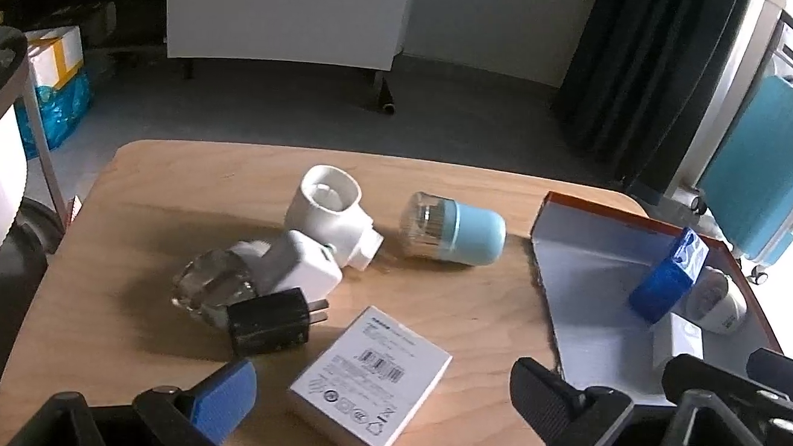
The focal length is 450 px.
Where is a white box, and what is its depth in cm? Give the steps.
Position in the image: (372, 396)
Edge pixels: (326, 349), (414, 415)
Size in pixels = √((414 - 326)² + (415 - 349)²) = 110 px
Physical size ≈ 5.8 cm
Depth = focal length · physical size / size in pixels = 450 · 5.8 / 110 = 23.7 cm
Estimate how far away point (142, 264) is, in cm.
28.1
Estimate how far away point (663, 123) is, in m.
1.031
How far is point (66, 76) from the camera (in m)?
0.892
